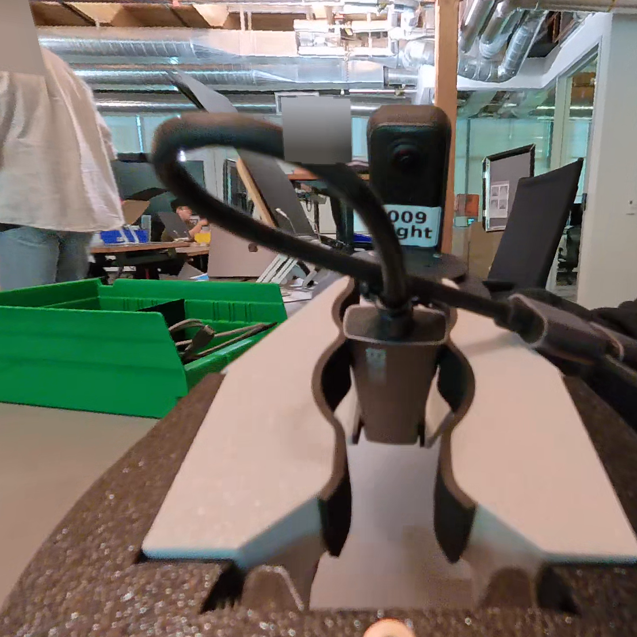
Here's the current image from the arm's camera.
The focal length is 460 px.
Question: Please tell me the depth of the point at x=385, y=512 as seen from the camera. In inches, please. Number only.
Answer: 11.1

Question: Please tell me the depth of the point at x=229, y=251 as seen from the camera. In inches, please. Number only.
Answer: 68.5

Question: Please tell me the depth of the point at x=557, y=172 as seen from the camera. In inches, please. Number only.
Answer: 48.0

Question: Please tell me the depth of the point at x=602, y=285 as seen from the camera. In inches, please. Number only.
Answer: 143.9

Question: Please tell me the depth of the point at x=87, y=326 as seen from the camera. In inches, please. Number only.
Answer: 17.5

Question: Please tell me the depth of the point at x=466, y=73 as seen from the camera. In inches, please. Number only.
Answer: 186.7

